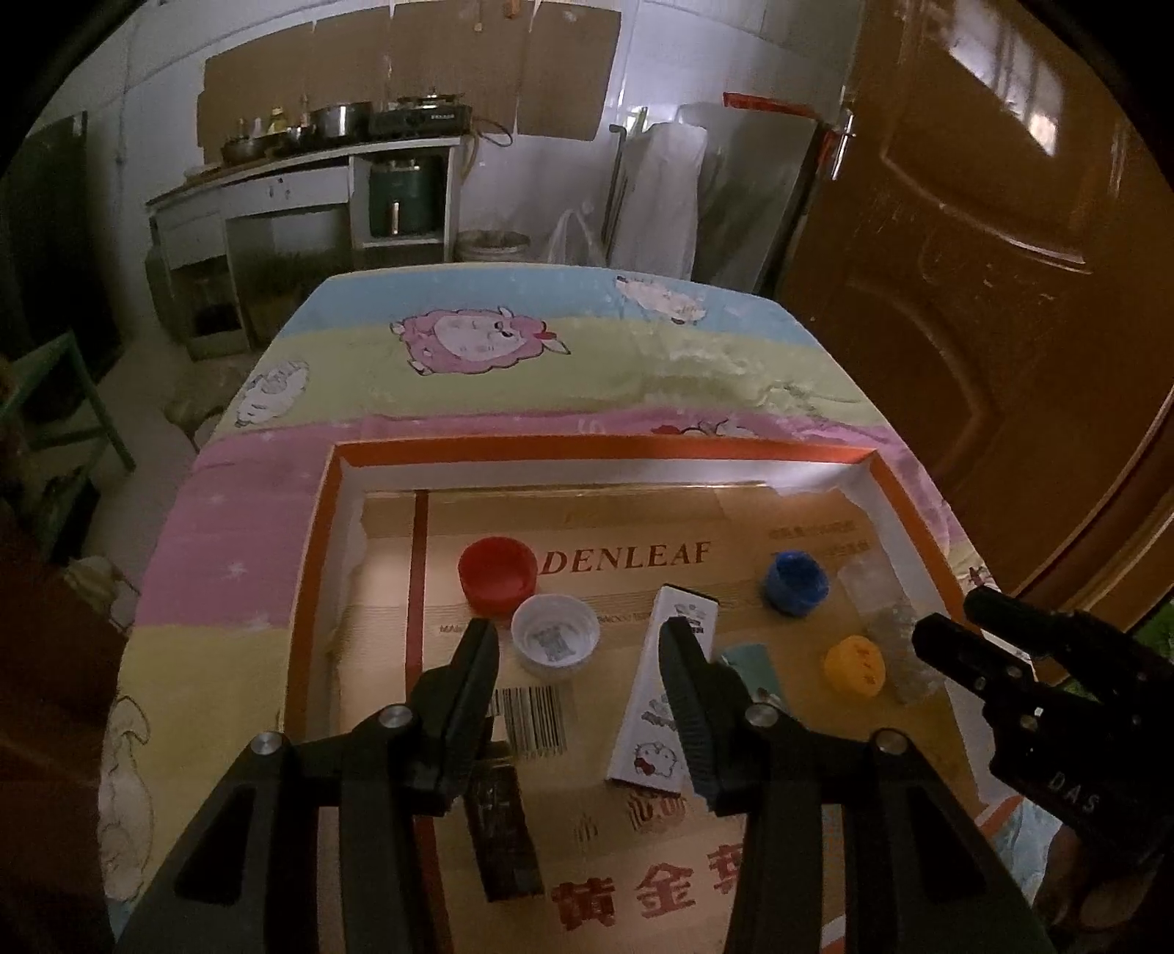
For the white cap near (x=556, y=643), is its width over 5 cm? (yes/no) no
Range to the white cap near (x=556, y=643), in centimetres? 15.3 cm
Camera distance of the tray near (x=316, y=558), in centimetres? 14.5 cm
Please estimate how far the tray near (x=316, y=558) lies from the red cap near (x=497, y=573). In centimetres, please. 7.0 cm
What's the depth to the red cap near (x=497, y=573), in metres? 0.169 m
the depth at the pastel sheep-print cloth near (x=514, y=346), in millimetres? 304 mm
